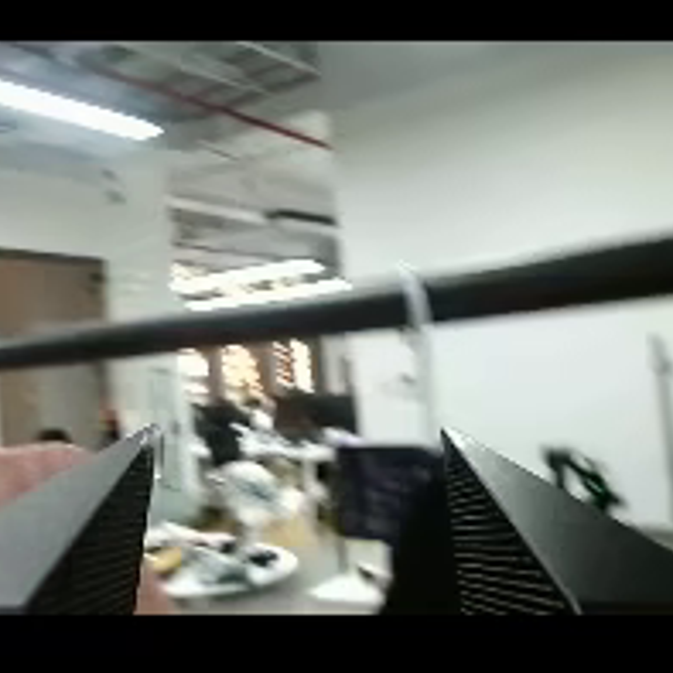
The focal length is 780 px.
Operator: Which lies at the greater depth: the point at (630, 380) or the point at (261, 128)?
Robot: point at (261, 128)
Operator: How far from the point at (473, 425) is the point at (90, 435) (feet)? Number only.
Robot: 6.4
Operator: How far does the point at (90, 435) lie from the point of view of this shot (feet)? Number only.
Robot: 13.2
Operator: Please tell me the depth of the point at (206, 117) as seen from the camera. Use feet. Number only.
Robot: 15.4
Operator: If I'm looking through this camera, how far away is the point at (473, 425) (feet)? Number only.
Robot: 11.4
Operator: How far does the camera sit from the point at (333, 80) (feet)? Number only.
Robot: 13.4
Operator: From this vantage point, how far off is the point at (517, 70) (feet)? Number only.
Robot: 11.6
